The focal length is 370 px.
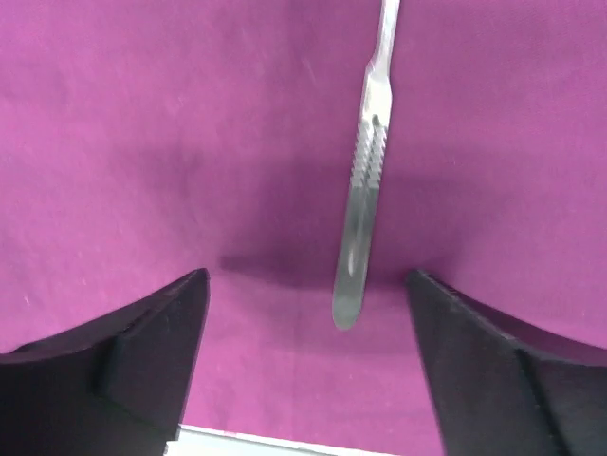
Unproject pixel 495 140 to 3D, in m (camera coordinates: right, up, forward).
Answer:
(0.058, 0.030, 0.117)

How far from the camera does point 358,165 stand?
0.127 m

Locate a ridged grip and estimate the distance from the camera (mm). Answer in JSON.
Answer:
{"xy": [368, 160], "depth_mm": 126}

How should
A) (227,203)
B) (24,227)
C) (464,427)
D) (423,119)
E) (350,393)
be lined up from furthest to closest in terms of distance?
(350,393), (24,227), (227,203), (423,119), (464,427)

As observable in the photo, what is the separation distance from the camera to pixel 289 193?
0.452 ft

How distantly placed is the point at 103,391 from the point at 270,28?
0.339ft

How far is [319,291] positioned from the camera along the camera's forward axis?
161 mm

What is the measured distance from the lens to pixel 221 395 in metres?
0.212

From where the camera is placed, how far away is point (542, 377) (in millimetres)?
64

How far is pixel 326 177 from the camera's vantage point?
0.434 ft

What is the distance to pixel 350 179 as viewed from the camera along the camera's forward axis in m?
0.131

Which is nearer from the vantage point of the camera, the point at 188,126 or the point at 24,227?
the point at 188,126

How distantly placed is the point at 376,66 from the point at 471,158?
43 mm

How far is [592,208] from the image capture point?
125 mm

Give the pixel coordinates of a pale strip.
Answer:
[284, 445]

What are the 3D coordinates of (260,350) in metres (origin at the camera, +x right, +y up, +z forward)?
(-0.025, -0.058, 0.186)

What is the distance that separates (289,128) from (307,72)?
1.9cm

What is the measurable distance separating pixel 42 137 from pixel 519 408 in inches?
6.74

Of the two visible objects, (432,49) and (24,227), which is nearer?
(432,49)
